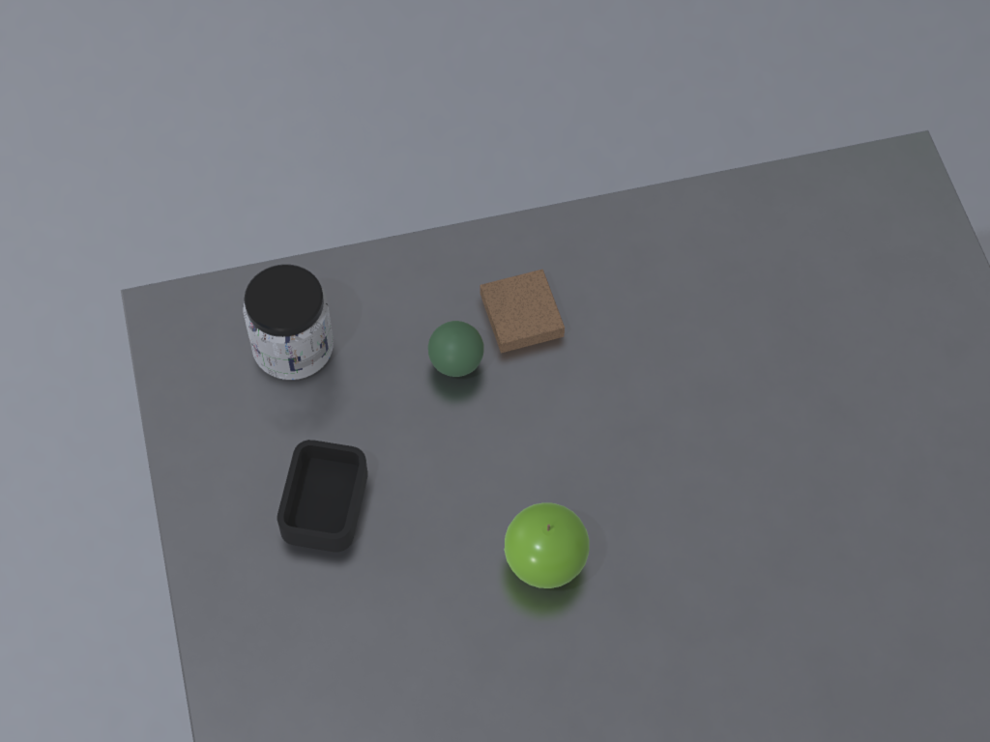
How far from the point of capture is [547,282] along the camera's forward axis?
5.727ft

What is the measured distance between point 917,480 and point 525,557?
41.0cm

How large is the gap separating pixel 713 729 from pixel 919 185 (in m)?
0.66

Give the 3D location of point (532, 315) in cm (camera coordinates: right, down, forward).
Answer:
(3.8, -5.7, 172.6)

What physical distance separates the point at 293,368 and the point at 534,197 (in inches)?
48.63

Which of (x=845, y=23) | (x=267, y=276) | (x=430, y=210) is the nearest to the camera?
(x=267, y=276)

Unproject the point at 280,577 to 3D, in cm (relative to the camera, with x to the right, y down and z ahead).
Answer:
(-20.5, 19.8, 160.7)

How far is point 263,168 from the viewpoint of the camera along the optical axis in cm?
287.7

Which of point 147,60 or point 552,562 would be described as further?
point 147,60

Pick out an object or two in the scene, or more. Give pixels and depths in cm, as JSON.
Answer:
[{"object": "tray", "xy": [323, 496], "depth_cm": 164.5}, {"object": "jar", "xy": [288, 322], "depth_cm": 162.7}]

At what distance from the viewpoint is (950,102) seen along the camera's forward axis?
9.708 ft

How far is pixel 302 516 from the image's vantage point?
1634 mm

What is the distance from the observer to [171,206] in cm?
283.7

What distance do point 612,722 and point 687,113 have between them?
1617 mm

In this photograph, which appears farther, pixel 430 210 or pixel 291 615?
pixel 430 210

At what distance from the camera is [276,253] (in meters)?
2.79

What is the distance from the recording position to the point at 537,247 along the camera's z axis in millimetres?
1790

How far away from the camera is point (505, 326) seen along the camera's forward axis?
5.642 ft
